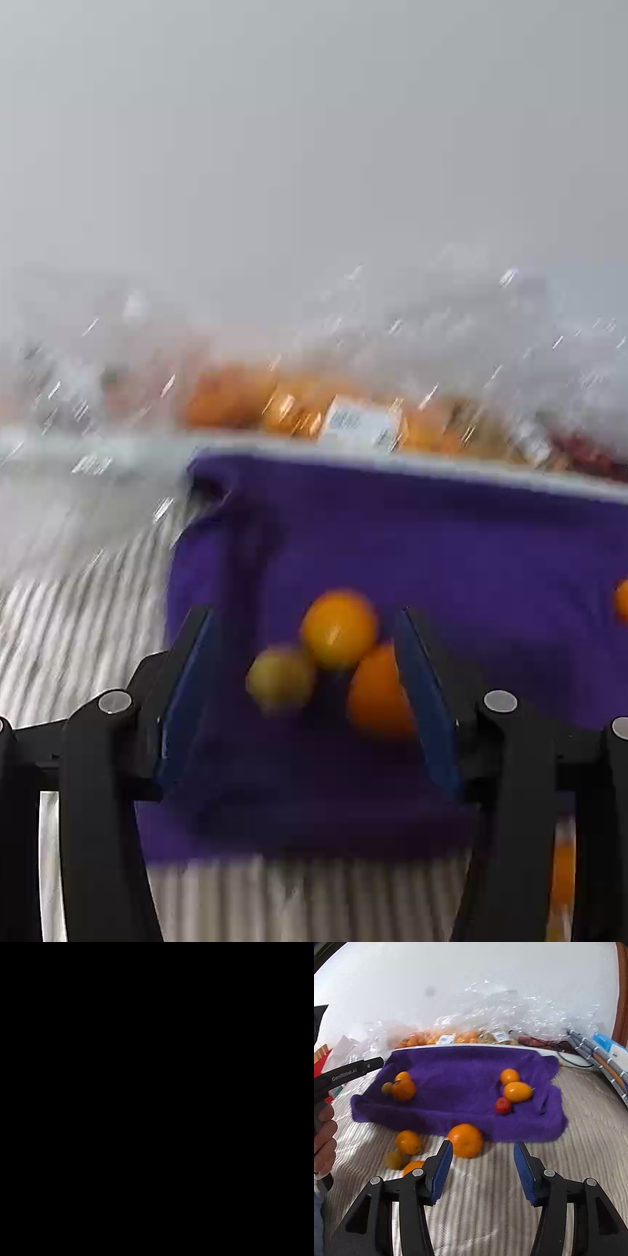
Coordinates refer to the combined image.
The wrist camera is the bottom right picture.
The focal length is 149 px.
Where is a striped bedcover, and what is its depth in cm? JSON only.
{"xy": [588, 1159], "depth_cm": 15.7}
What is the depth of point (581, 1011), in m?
0.345
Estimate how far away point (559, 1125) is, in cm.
16.7
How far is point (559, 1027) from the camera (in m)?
0.322
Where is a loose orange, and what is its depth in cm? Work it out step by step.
Location: (465, 1140)
Endpoints: (461, 1124), (472, 1157)
Size in pixels = sqrt((472 - 461)**2 + (1157 - 1124)**2) = 35 px
Actual size ~ 4.0 cm
Distance from the camera = focal length * actual size / size in pixels = 149 * 4.0 / 35 = 17.0 cm
